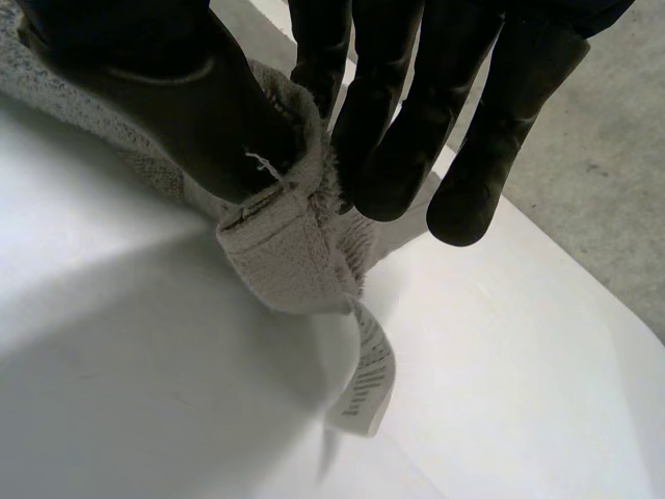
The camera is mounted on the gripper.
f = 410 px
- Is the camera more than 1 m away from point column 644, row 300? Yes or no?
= no
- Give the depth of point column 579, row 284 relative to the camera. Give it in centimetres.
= 51.1
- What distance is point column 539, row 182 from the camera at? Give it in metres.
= 0.597
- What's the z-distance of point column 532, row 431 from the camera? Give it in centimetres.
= 21.6
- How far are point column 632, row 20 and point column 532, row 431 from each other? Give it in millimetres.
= 541
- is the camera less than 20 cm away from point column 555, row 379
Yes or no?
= no
